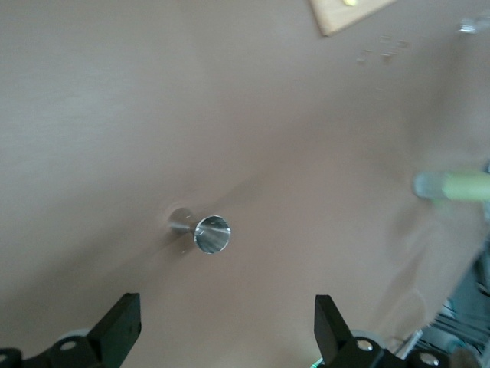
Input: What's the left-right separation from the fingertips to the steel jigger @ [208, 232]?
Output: 3.9 cm to the left.
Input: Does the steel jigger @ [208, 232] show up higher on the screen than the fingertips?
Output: Yes.
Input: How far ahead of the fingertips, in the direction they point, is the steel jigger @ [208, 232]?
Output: ~20.8 cm.
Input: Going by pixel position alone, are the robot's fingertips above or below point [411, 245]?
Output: Below.
